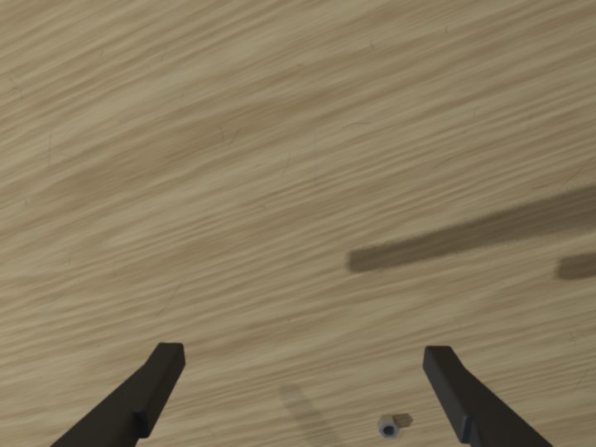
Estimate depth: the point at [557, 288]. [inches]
~5.8 inches
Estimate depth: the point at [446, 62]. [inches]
~4.8 inches
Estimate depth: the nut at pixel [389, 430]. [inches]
~6.8 inches
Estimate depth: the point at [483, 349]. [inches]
~6.2 inches
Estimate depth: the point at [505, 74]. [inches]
~4.8 inches
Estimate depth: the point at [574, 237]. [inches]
~5.5 inches
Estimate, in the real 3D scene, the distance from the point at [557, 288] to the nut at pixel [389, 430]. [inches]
~4.3 inches
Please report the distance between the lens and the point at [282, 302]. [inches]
~6.1 inches
